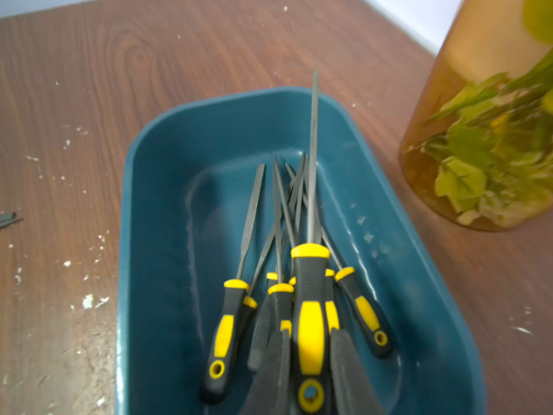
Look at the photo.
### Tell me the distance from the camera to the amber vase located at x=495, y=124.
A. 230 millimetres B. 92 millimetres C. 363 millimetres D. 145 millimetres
D

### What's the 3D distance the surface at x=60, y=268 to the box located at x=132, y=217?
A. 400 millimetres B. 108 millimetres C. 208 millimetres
B

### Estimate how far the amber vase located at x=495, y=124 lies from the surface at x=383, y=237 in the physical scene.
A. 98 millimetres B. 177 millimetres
A

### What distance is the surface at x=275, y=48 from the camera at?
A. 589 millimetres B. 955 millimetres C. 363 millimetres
C

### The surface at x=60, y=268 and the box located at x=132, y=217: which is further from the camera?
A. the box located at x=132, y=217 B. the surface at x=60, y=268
B

